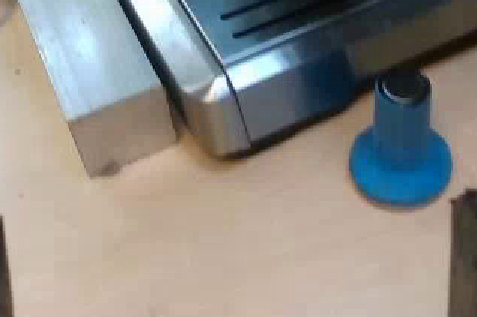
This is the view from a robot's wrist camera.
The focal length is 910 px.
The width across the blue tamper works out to 0.042 meters.
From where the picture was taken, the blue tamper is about 0.437 meters away.
